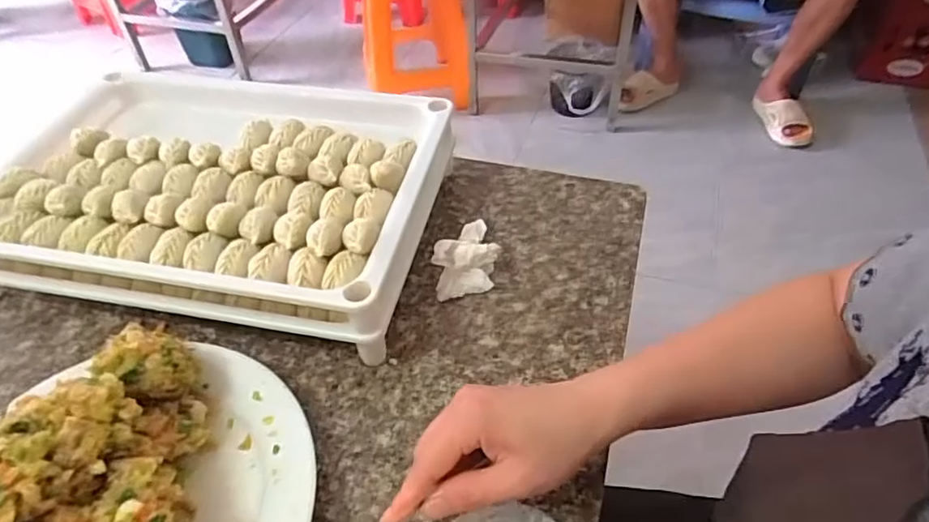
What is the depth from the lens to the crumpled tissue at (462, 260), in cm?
51.5
